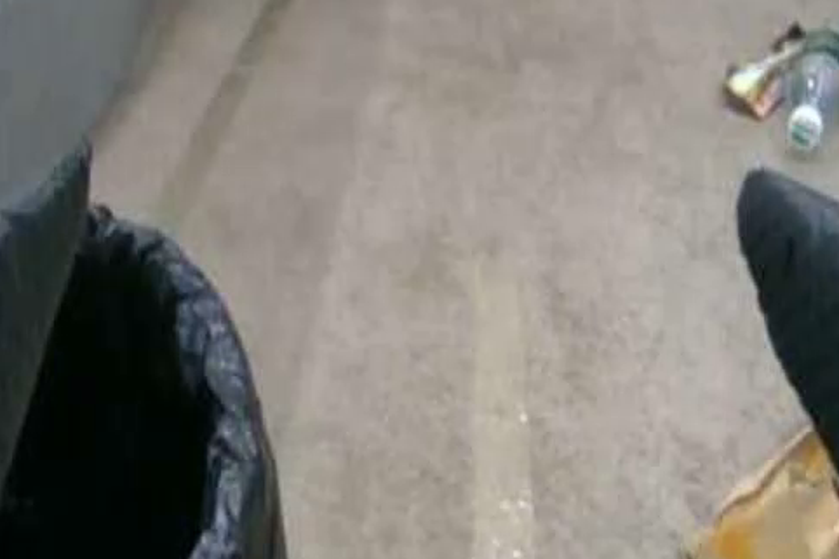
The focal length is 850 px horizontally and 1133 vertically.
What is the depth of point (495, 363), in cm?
70.7
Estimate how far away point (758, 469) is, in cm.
60.9
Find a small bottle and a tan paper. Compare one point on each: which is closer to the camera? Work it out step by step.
Small bottle: at (818, 79), depth ≈ 92.4 cm
Tan paper: at (784, 540), depth ≈ 51.5 cm
Depths: 51.5 < 92.4
Answer: tan paper
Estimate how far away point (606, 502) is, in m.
0.597
